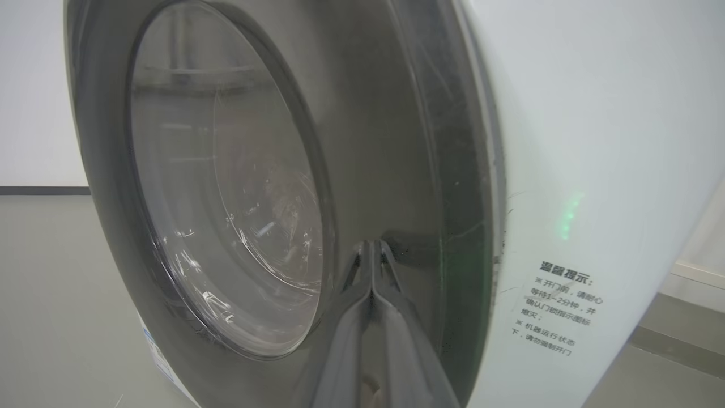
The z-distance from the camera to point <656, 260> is 11.1 cm.
